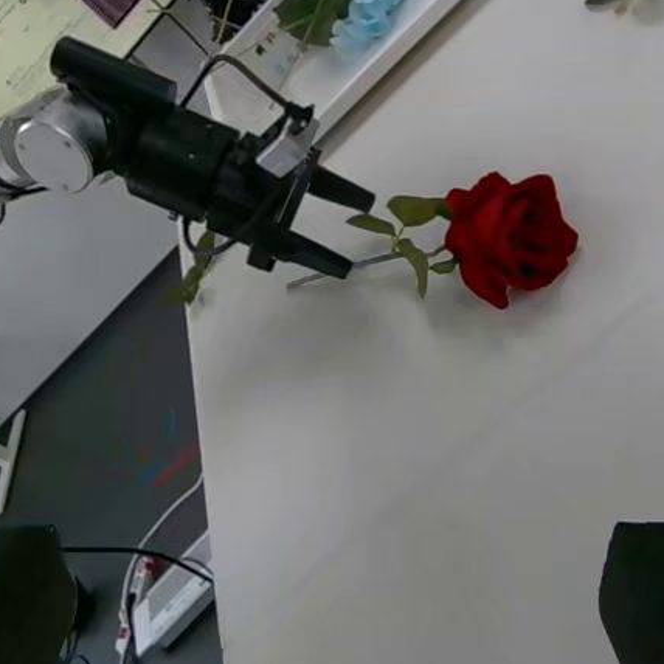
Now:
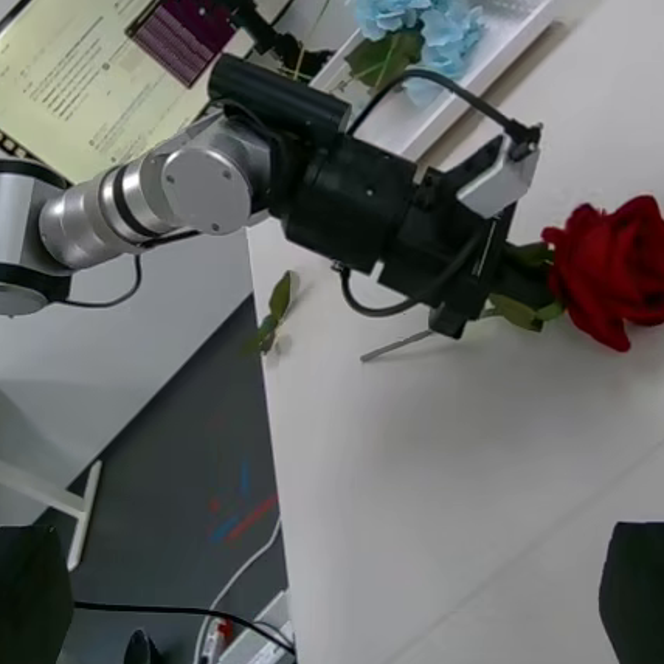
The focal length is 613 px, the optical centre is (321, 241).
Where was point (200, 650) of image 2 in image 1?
[128, 587]
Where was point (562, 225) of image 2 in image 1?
[469, 189]
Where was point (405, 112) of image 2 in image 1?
[332, 68]
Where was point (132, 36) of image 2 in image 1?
out of view
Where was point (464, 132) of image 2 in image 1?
[387, 91]
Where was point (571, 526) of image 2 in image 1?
[461, 462]
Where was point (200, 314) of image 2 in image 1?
[127, 262]
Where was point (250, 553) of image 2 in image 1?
[177, 494]
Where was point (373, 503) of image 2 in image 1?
[287, 445]
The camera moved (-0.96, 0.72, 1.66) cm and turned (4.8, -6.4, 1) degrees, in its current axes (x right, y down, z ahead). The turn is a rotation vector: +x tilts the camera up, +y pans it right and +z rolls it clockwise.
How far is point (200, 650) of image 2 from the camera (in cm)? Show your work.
Match in image 1: (128, 587)
Lens distortion: too large to triangulate
Depth by eye: about 164.3 cm
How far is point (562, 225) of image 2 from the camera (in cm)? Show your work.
Match in image 1: (469, 189)
Lens distortion: small
With the camera's turn undone = (469, 189) rotated by (-4.8, 6.4, -1) degrees = (543, 236)
Disparity in x = 543 - 562 = -19 px
Pixels from centre = 543 - 321 = 222 px
Depth = (focal length * move right - pixels from centre * move ahead) / disparity = (613 * (-0.96) - 222 * 1.66) / (-19) = (-588.48 - 368.52) / (-19) = -957 / (-19) = 50.4 cm
